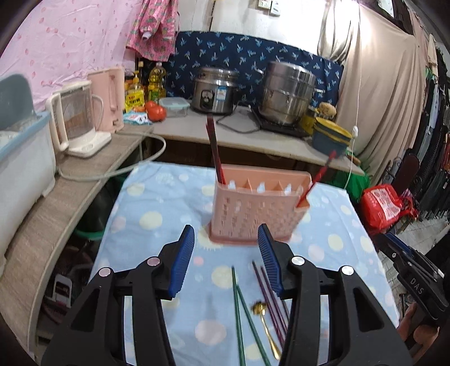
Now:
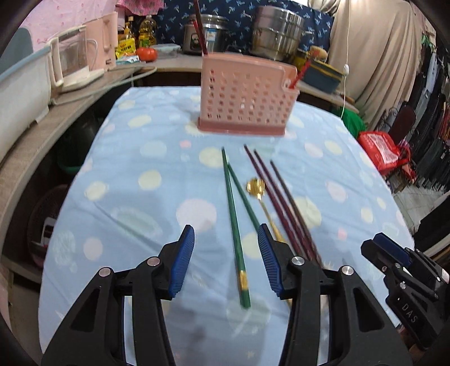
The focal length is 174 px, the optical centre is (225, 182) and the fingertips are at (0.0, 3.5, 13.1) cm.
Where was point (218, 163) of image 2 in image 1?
[228, 282]
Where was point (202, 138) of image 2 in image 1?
[214, 252]
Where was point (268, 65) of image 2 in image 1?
[282, 194]
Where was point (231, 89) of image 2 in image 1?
[244, 214]
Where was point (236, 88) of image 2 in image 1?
[249, 214]
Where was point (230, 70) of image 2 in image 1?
[244, 199]
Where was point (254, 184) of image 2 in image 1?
[258, 307]
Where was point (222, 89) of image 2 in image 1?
[236, 214]
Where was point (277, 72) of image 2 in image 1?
[291, 198]
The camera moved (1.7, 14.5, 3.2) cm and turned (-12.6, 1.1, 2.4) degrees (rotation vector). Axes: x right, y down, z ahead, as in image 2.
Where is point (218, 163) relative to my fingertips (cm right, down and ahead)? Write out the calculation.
Match in image 1: (228, 282)
Lens distortion: too large to triangulate
Depth ≈ 26.8 cm
Right of the camera = (x - centre x) * depth / focal length = (218 - 225) * 26.8 / 174 = -1.1 cm
Down from the camera = (y - centre y) * depth / focal length = (163 - 182) * 26.8 / 174 = -2.9 cm
From the fingertips = (right, down, depth) - fingertips = (-1.1, -2.9, 26.8) - (0.0, 3.5, 13.1) = (-1.1, -6.4, 13.7) cm
Between the fingers? no
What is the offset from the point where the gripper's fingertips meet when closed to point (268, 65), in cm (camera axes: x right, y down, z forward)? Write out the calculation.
Match in image 1: (282, 194)
Lens distortion: too large to triangulate
Depth ≈ 22.7 cm
Right of the camera ≈ 6.9 cm
Down from the camera ≈ -18.8 cm
From the fingertips = (right, down, depth) - fingertips = (6.9, -18.8, 22.7) - (0.0, 3.5, 13.1) = (6.9, -22.3, 9.6) cm
Between the fingers? no
